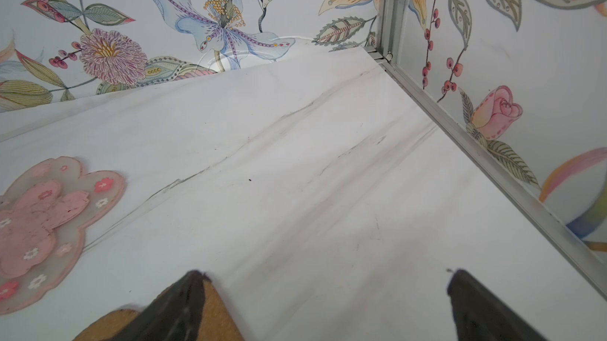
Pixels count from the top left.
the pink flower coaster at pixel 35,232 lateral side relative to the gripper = left
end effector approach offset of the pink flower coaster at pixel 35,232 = 3.9 inches
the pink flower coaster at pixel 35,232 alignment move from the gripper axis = left 9.6 inches and down 2.9 inches
